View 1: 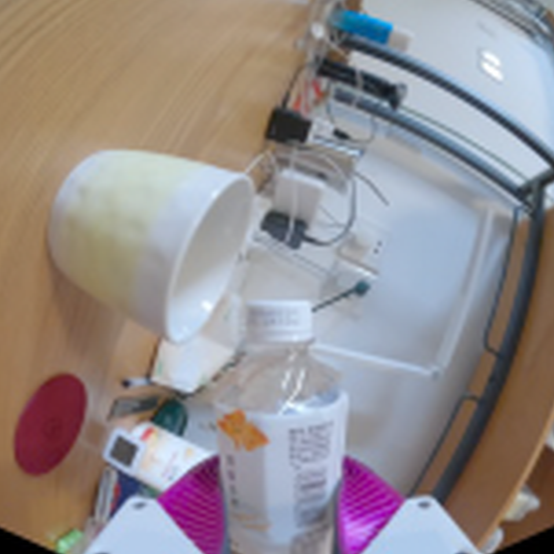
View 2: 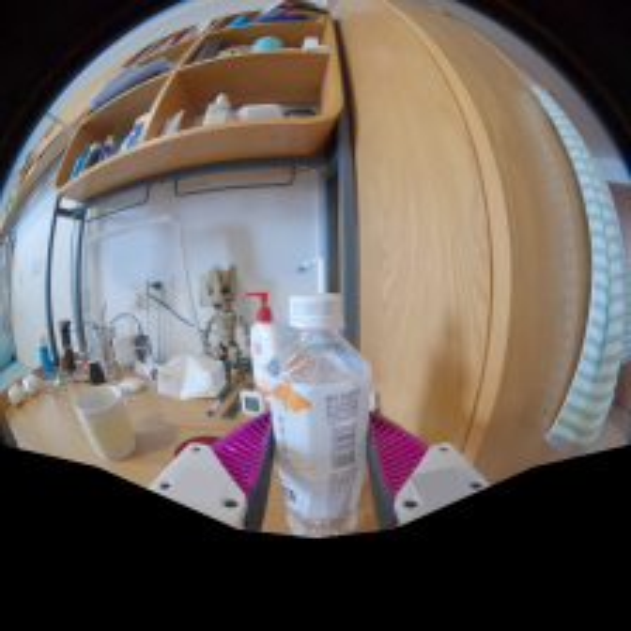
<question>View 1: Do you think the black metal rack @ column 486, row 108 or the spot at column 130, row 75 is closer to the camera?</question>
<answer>The spot at column 130, row 75 is in front.</answer>
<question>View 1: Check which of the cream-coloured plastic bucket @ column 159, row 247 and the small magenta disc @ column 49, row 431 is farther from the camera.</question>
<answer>It would be the small magenta disc.</answer>
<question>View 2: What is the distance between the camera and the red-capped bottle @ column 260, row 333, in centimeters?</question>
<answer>About 41 centimeters.</answer>
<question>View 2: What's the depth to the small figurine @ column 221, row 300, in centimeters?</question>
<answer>About 46 centimeters.</answer>
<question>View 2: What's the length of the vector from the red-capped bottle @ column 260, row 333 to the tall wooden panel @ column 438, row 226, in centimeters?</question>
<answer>I get 32 centimeters.</answer>
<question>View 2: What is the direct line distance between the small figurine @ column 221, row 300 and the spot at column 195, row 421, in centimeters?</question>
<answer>About 24 centimeters apart.</answer>
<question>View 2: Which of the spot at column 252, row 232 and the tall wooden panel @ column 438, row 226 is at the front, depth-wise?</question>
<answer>The tall wooden panel @ column 438, row 226 is nearer.</answer>
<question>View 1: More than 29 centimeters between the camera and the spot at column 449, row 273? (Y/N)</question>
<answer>Y</answer>
